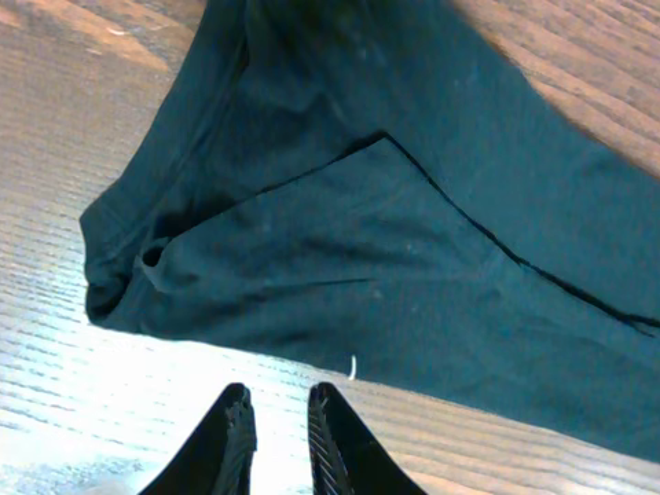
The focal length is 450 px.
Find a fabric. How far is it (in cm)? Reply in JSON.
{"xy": [362, 208], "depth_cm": 21.4}
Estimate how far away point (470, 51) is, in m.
0.207
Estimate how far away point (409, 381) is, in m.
0.237
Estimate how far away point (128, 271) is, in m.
0.205
